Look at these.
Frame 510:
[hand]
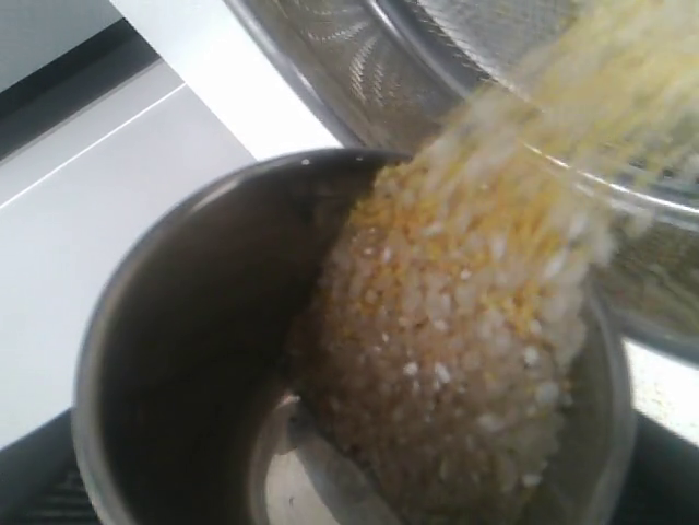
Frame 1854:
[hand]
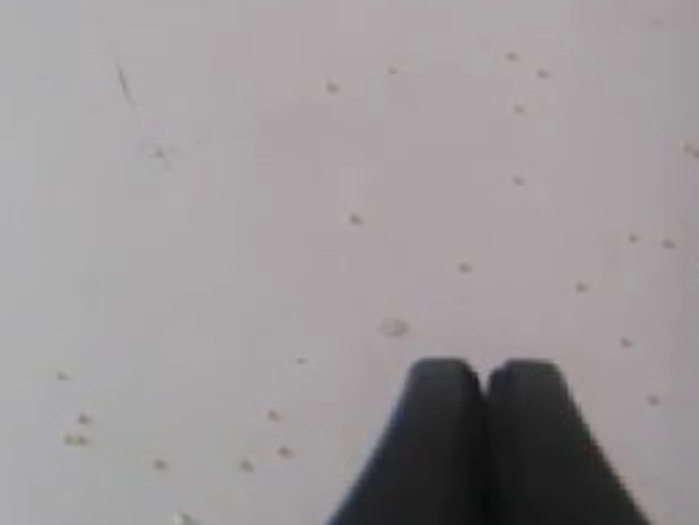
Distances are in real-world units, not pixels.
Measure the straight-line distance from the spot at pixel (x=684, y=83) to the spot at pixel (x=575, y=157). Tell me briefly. My estimate is 1.1in.
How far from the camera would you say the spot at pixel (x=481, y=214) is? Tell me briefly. About 10.4in.
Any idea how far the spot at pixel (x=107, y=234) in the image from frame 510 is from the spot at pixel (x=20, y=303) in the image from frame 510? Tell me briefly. ~5.5in
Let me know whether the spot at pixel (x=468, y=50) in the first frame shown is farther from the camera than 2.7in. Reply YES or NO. YES
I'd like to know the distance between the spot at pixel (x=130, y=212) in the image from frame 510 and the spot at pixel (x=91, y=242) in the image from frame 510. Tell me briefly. I get 2.6in.
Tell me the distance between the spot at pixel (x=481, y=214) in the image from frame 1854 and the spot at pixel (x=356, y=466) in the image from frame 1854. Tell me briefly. Roughly 2.1in in a straight line.
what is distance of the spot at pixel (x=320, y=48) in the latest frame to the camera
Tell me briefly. Close to 10.4in.
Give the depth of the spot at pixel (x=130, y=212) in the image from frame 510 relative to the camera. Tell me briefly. Looks like 31.0in.
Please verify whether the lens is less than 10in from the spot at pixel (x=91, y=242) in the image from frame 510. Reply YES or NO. NO
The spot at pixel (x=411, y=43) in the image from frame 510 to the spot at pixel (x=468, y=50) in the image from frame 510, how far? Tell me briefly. Straight line: 0.7in.
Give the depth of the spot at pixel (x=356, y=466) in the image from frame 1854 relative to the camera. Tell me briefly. It's roughly 10.3in from the lens.
